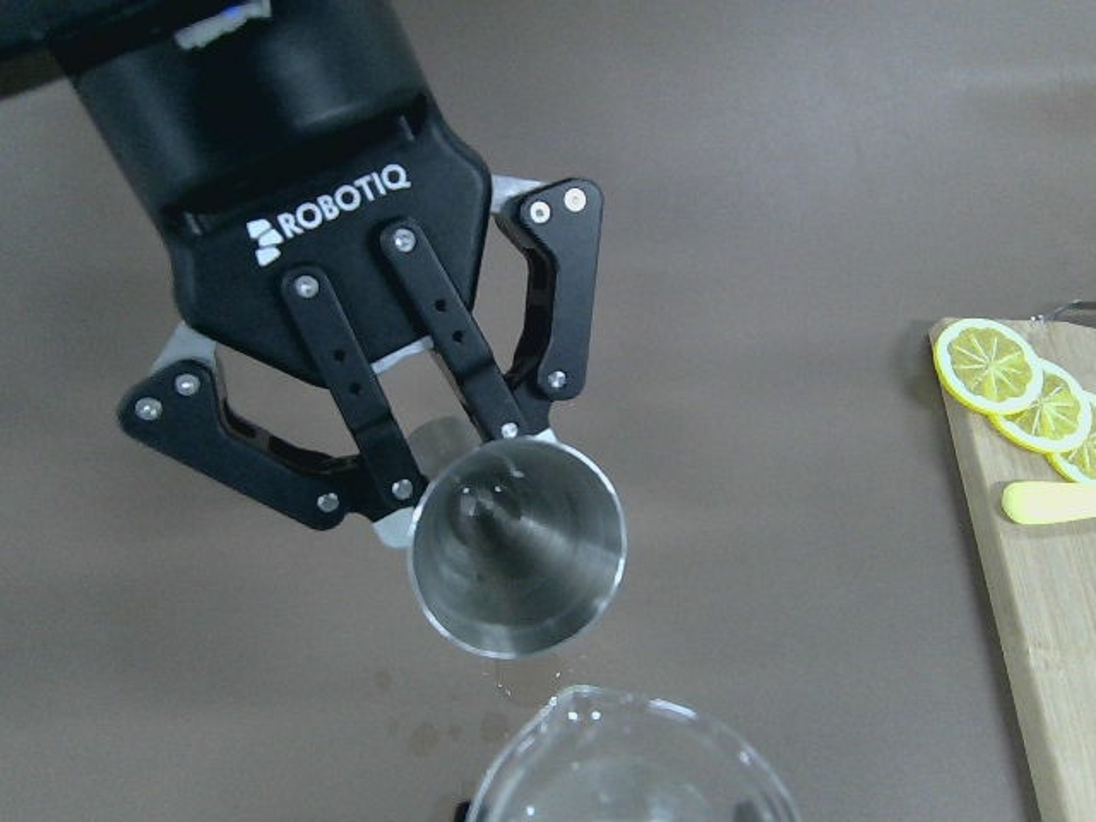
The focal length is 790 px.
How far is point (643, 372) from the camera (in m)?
0.42
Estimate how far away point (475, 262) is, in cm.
20.8
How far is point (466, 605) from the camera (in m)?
0.18
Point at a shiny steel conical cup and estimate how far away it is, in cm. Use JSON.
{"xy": [519, 543], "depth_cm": 20.4}
